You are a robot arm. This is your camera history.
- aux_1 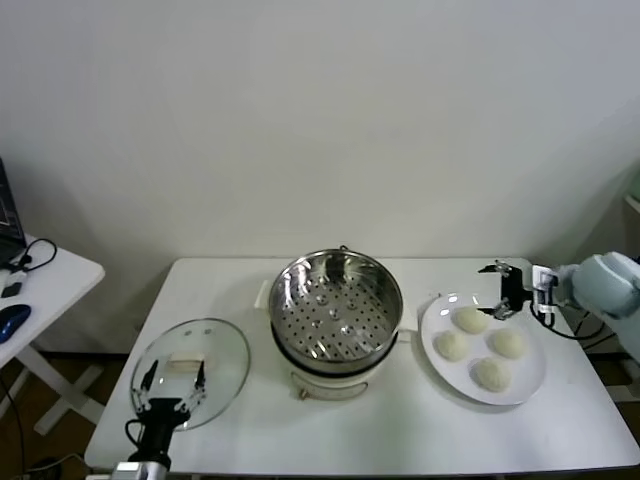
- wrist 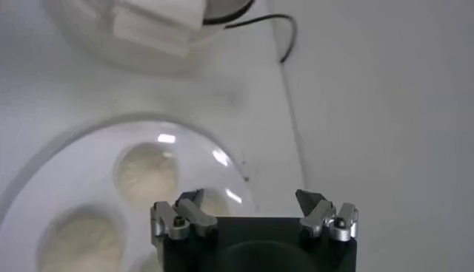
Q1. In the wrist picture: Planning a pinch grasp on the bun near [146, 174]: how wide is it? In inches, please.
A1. approximately 3.2in

